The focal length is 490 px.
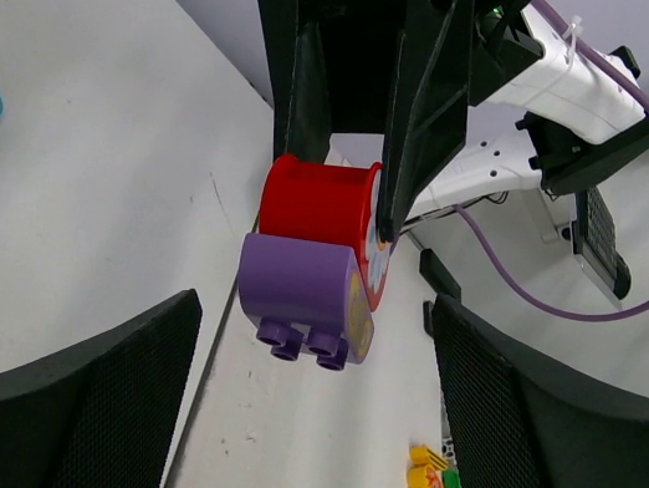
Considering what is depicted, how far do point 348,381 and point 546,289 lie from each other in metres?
0.730

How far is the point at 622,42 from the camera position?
688mm

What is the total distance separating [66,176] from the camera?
0.443m

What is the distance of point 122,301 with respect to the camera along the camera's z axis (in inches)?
17.52

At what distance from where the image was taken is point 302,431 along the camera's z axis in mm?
583

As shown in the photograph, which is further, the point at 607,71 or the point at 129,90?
the point at 129,90

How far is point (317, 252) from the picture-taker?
0.135 metres

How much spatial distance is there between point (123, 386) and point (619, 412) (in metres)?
0.088

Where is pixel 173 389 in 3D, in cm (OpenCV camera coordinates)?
(-4.0, 3.9, 13.0)

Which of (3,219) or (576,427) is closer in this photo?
(576,427)

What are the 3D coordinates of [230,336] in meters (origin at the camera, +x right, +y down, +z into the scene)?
(-0.101, 0.100, 0.528)

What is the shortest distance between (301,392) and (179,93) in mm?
402

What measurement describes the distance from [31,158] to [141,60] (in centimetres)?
21.3

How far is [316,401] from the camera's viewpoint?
0.622 meters

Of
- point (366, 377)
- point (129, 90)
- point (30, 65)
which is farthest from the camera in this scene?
point (366, 377)

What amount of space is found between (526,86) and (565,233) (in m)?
0.588

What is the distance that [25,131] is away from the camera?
42.7cm

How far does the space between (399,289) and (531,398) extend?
33.88 inches

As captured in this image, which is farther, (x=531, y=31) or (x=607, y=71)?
(x=607, y=71)

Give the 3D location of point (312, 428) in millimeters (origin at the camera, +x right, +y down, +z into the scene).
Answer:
(-14, 228, 600)

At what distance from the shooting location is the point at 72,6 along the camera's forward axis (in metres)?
0.519

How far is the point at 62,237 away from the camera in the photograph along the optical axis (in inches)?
16.57

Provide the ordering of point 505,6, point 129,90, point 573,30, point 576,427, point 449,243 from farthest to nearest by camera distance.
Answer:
point 449,243
point 129,90
point 573,30
point 505,6
point 576,427
